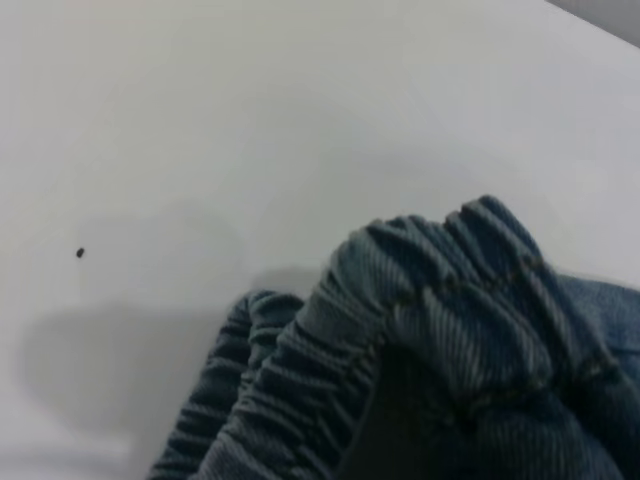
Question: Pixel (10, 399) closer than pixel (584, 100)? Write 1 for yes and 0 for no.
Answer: 1

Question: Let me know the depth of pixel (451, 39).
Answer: About 23.8 cm.

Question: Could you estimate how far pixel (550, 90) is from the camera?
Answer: About 24.4 cm.

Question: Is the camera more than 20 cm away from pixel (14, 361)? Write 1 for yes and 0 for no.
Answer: 0

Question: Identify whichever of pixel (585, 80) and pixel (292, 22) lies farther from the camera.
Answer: Pixel (585, 80).

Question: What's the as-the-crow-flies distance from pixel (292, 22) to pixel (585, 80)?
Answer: About 12.4 cm.

